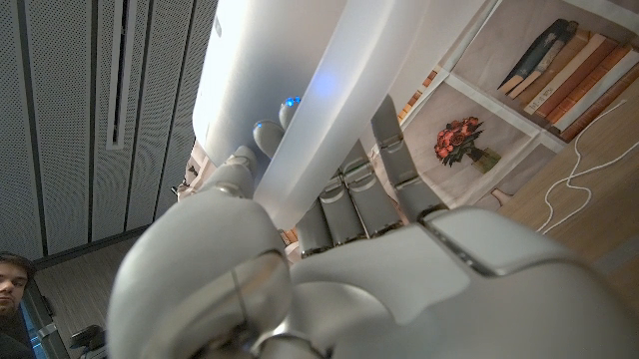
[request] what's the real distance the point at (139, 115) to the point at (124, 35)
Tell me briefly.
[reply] approx 369 millimeters
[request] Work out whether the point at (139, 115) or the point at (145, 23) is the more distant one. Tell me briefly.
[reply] Farther: the point at (139, 115)
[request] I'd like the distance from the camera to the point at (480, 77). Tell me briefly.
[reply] Its depth is about 422 millimeters.
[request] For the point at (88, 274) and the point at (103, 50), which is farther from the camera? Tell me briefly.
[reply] The point at (88, 274) is deeper.
